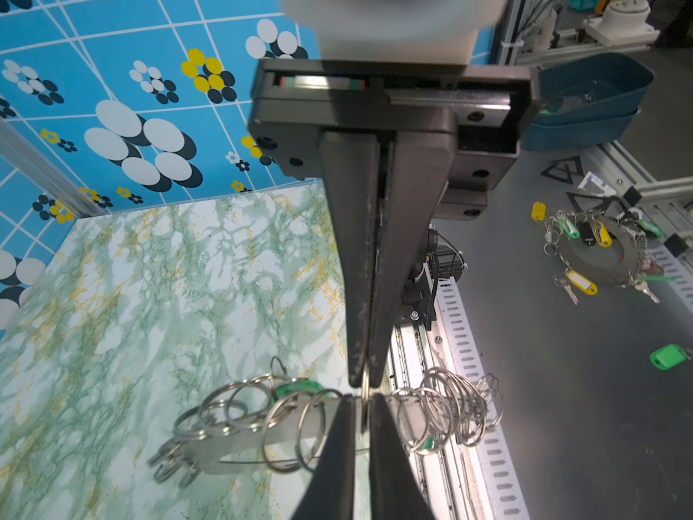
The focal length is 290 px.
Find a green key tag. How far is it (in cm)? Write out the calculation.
Pixel: (667, 356)
Opposite edges: (653, 364), (682, 349)
Size in the image = sqrt((682 - 653)**2 + (364 - 349)**2) = 33 px
True size ~ 4.7 cm
Depth = focal length * true size / size in the image = 290 * 4.7 / 33 = 41.3 cm
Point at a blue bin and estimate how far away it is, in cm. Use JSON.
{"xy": [595, 132], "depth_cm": 63.9}
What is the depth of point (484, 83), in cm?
10.1
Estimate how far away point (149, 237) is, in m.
0.65
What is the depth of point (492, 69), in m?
0.10
